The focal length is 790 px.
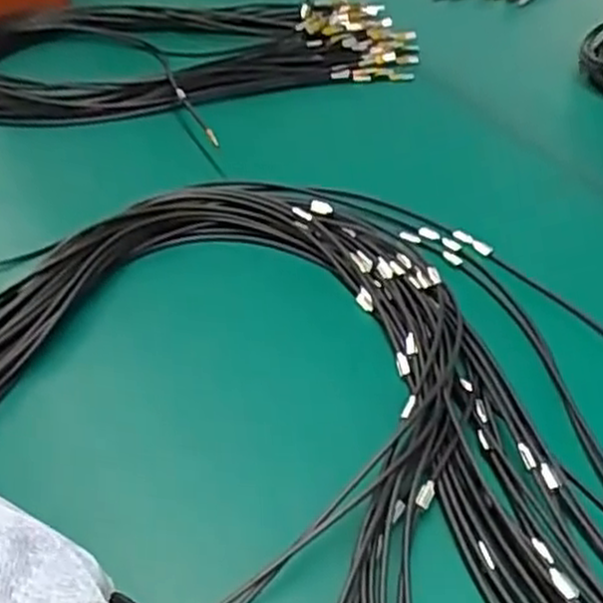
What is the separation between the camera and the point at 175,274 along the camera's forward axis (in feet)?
2.031

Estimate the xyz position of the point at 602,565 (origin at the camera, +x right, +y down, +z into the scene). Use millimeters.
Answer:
(156, 137, 396)

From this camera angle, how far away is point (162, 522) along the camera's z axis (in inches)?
21.59

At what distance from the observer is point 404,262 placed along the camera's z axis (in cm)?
57.0

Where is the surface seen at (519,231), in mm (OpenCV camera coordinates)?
(260, -81, 959)

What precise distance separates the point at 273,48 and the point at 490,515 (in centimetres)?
63.0

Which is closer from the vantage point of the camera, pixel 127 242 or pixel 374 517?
pixel 374 517

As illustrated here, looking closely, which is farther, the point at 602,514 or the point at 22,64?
the point at 22,64

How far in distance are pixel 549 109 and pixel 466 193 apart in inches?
4.84

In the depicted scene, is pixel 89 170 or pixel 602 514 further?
pixel 89 170

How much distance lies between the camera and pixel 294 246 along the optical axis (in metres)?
0.632

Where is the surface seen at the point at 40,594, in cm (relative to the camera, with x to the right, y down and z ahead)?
(-10.7, 11.9, 30.7)

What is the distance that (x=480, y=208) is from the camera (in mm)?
934

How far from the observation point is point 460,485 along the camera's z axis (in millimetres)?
440

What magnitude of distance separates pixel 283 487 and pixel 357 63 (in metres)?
0.505

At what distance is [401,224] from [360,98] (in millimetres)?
266

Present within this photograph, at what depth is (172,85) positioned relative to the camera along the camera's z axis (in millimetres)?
783

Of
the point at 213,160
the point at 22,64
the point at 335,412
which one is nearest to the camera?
the point at 335,412

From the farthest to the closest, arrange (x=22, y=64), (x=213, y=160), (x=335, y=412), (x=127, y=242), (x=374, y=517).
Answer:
(x=22, y=64), (x=213, y=160), (x=127, y=242), (x=335, y=412), (x=374, y=517)

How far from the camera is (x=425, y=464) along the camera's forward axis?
0.437 meters

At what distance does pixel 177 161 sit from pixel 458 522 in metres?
0.478

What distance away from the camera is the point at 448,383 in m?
0.466

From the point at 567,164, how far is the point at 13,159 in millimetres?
585
